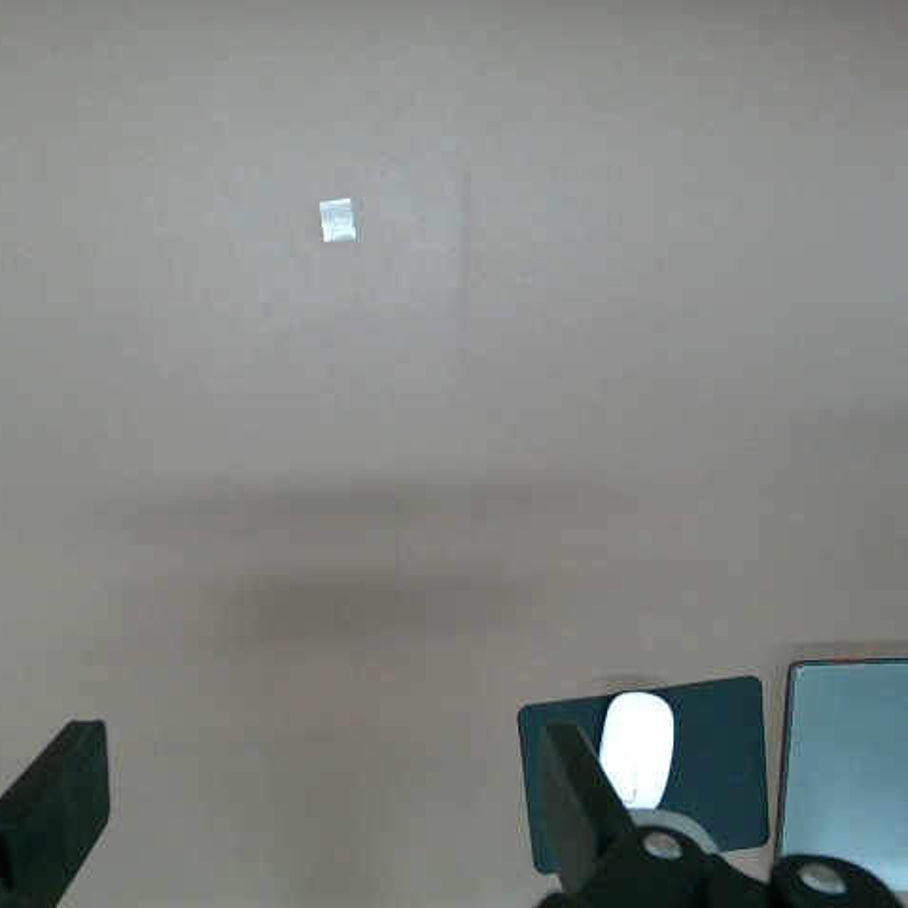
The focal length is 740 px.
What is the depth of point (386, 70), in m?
0.528
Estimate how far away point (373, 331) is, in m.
0.562
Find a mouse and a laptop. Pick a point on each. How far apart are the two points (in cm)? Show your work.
Mouse: at (640, 727), depth ≈ 60.5 cm
Laptop: at (876, 748), depth ≈ 61.8 cm
Difference in the image plane ≈ 20.8 cm
Depth difference = 61.8 - 60.5 = 1.3 cm
Total distance = √(difference in the image plane² + depth difference²) = √(20.8² + 1.3²) = 20.8 cm
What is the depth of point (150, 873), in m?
0.648
